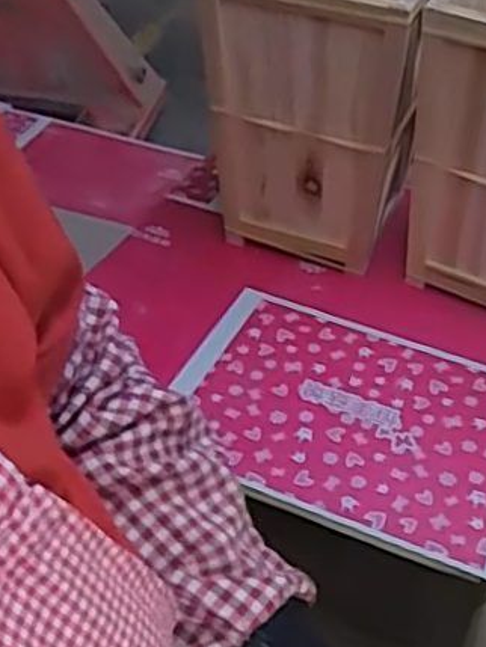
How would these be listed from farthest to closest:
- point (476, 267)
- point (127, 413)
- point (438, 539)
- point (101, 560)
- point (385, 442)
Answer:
point (476, 267) → point (385, 442) → point (438, 539) → point (127, 413) → point (101, 560)

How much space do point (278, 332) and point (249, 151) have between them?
231mm

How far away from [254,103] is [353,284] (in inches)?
10.88

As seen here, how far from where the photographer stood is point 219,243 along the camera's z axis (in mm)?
1195

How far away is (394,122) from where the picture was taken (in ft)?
3.225

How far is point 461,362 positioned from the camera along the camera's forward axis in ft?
3.378

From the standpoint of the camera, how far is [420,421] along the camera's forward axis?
3.141ft

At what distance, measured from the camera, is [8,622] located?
0.686 feet

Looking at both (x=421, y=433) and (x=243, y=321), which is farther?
(x=243, y=321)

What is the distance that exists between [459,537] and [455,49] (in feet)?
1.672

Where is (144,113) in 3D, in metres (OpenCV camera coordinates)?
(-0.241, -0.519, 2.155)

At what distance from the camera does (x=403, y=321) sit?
107.7 cm

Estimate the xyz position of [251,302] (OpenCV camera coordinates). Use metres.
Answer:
(0.012, -0.028, 1.117)

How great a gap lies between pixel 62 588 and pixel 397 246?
0.976 meters

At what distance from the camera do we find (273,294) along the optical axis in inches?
44.28

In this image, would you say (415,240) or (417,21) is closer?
(417,21)

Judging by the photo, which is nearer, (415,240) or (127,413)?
(127,413)

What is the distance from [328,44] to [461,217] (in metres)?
0.265

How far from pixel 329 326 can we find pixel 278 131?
0.248m

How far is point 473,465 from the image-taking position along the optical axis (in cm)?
91.9

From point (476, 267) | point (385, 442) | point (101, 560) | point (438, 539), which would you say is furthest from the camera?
point (476, 267)

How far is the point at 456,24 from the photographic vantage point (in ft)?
2.868

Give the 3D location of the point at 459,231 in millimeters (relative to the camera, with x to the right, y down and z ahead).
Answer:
(269, -114, 1044)
